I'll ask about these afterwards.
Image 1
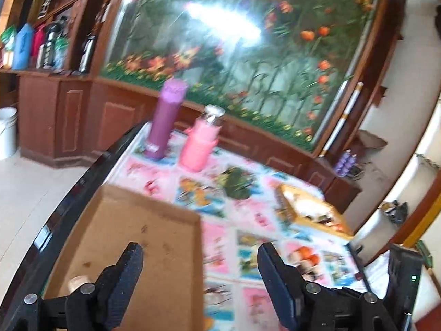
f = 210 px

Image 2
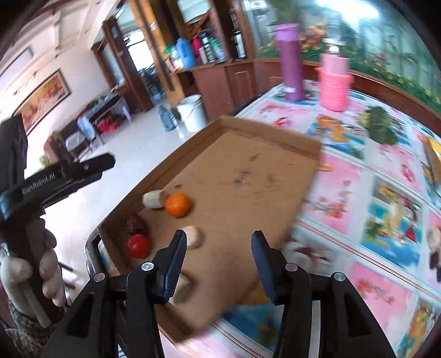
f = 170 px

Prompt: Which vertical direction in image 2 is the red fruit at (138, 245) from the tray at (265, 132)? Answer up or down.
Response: Down

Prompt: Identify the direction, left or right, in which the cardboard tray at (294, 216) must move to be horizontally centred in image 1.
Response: Left

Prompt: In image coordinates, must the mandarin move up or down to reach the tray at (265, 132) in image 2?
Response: Up

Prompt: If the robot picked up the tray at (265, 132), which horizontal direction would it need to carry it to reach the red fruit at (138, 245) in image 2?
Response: Left

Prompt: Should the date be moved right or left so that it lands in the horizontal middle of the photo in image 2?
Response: Right

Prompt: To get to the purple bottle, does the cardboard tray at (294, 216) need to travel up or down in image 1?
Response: Up

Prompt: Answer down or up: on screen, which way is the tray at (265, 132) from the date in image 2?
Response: Up

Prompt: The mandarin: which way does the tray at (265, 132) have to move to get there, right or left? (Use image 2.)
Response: Left

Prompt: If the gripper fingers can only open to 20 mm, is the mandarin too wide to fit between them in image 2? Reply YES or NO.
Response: YES

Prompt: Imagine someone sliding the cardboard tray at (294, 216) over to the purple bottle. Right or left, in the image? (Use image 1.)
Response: Left

